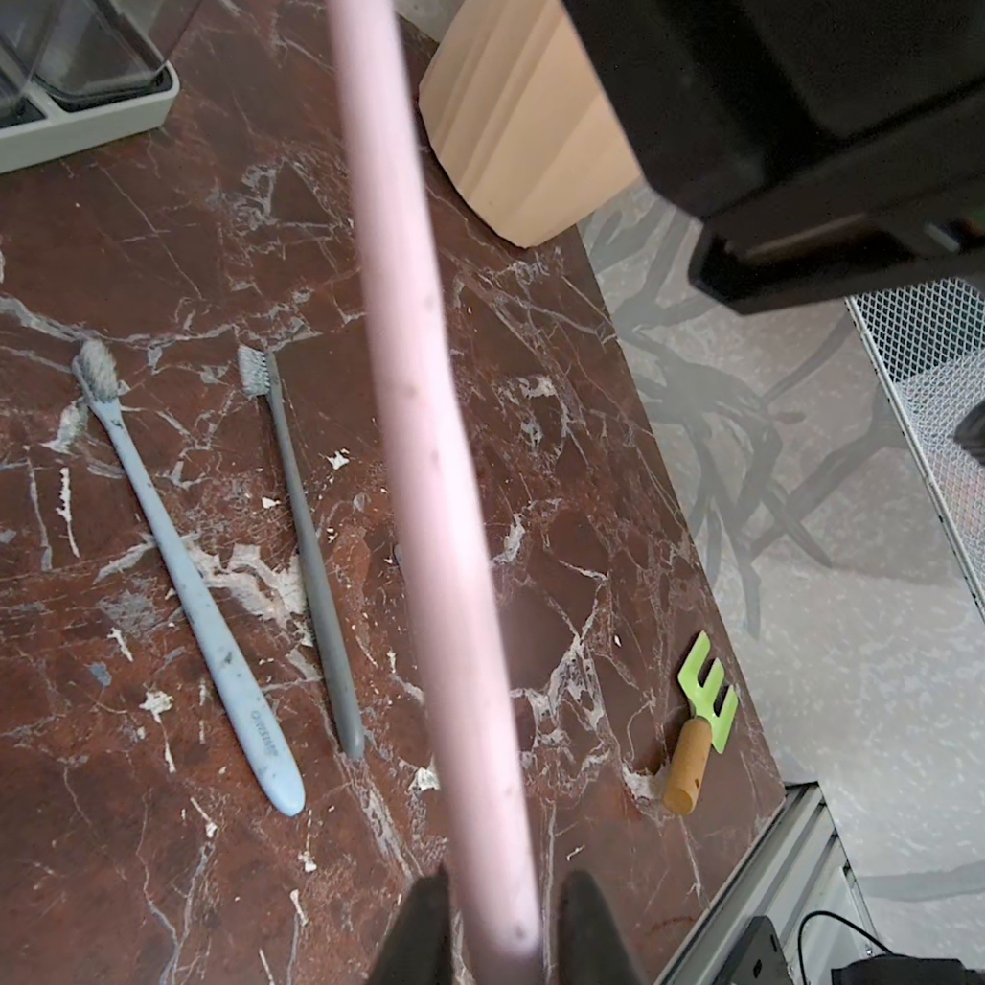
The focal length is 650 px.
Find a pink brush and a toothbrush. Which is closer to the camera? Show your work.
Pink brush: at (492, 898), depth ≈ 6.9 cm
Toothbrush: at (256, 726), depth ≈ 24.5 cm
Depths: 6.9 < 24.5
Answer: pink brush
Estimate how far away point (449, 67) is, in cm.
48.4
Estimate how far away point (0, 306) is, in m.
0.24
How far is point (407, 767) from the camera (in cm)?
29.8
